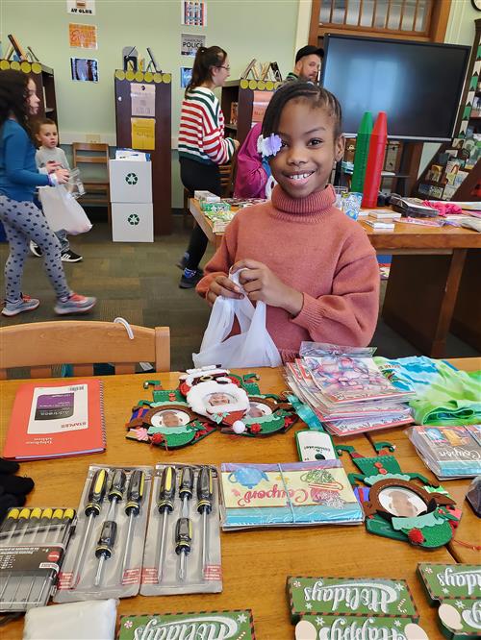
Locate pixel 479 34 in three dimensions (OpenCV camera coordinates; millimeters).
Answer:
(2340, -2801, 4883)

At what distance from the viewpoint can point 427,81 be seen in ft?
9.61

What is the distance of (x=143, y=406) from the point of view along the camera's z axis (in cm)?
90

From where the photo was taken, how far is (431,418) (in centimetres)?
90

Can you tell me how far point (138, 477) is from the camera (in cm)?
71

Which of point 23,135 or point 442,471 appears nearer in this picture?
point 442,471

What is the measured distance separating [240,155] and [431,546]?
86.3 inches

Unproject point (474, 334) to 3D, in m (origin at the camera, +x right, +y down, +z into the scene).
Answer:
(1.37, 0.09, 2.91)

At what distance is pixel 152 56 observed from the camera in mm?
4570

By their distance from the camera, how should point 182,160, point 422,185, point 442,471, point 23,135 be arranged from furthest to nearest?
point 422,185, point 182,160, point 23,135, point 442,471

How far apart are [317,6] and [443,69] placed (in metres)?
2.48

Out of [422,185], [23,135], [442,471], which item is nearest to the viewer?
[442,471]

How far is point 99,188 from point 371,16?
3.20 meters

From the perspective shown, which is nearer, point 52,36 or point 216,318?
point 216,318

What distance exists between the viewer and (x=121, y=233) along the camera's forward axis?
461 cm

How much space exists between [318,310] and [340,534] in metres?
0.52

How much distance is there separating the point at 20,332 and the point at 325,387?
627mm

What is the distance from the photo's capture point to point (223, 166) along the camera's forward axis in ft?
16.4

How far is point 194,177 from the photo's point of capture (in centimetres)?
344

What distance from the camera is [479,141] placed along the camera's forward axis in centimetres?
375

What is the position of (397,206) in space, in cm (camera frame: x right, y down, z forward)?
(80, -58, 253)

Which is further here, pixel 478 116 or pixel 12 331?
pixel 478 116

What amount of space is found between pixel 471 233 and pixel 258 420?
173 cm
